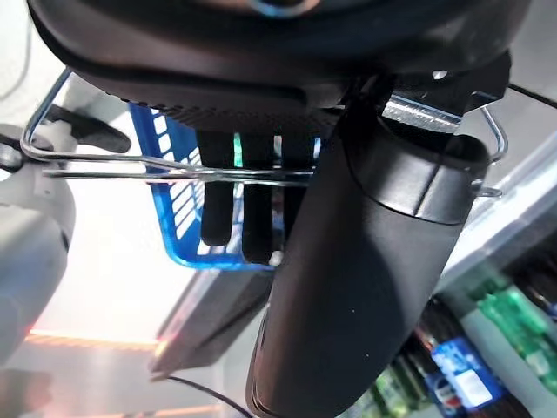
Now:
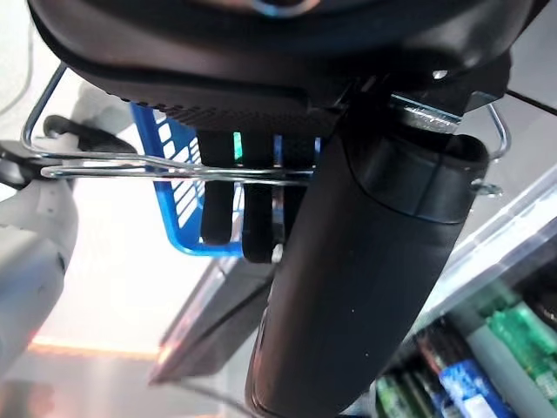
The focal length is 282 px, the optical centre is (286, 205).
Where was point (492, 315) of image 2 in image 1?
[483, 298]
